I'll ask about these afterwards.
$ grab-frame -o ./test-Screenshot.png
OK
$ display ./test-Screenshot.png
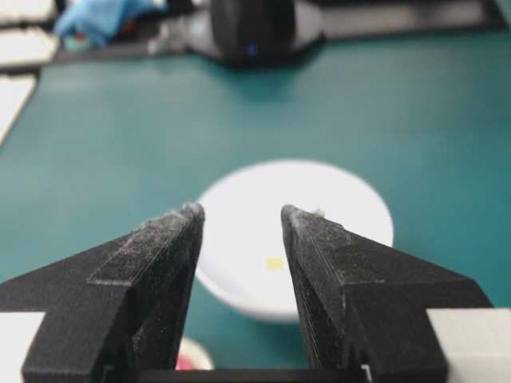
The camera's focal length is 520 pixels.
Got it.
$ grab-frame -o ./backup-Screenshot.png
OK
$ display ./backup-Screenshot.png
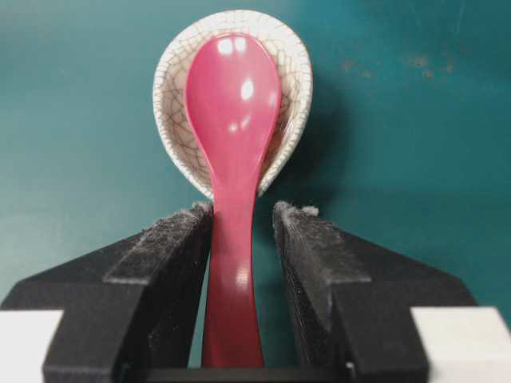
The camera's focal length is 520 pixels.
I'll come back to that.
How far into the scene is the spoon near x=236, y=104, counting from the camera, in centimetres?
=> 20.2 cm
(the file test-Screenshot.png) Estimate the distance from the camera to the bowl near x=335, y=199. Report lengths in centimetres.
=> 44.1 cm
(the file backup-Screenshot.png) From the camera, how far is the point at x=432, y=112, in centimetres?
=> 21.6 cm
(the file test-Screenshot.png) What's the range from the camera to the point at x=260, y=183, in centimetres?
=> 45.1 cm
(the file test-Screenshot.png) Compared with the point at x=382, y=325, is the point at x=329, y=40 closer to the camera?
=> nope
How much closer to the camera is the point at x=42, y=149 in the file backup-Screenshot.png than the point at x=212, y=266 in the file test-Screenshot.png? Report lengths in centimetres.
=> 16.1 cm
